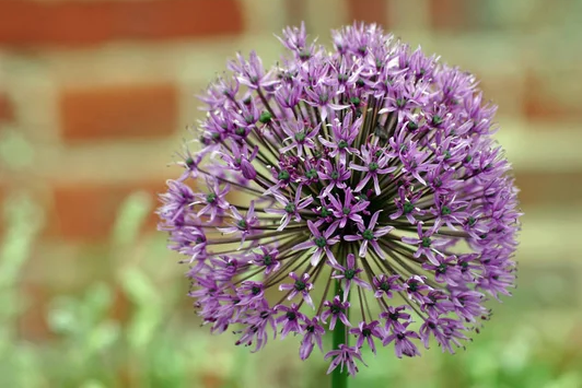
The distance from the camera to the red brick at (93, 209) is 2.0 meters.
